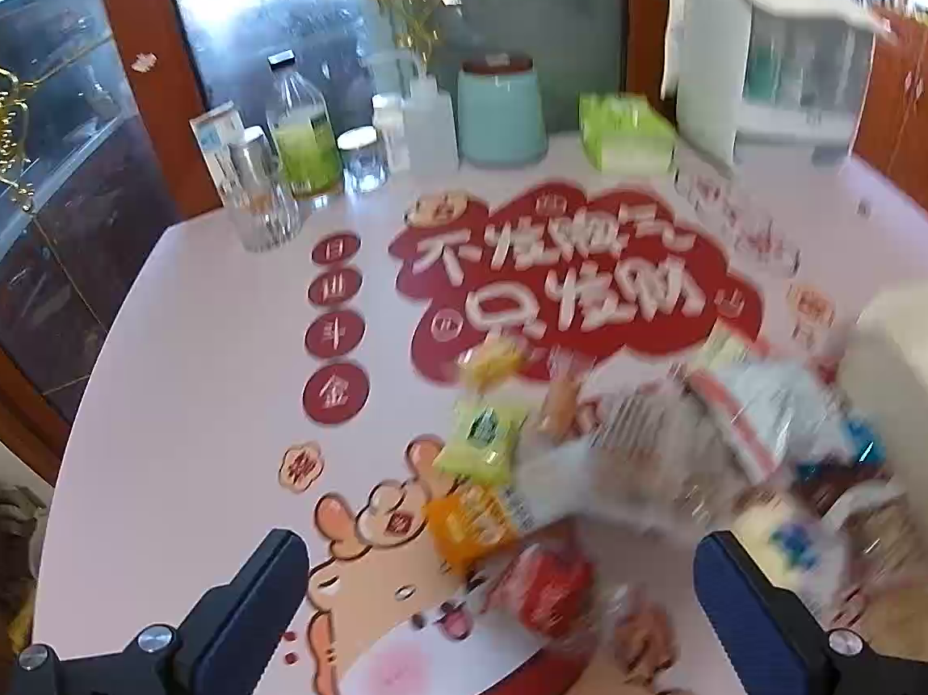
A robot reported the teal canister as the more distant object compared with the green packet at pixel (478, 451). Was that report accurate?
Yes

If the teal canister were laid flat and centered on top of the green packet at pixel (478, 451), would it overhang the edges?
Yes

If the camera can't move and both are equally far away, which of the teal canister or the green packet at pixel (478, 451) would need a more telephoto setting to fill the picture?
The green packet

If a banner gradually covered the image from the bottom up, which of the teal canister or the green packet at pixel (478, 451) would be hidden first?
The green packet

